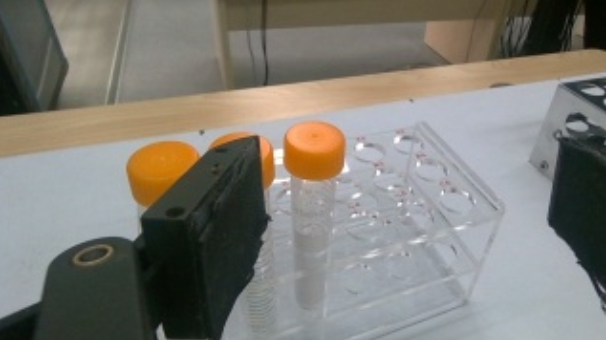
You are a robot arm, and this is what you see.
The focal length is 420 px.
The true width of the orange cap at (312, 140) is 2cm.
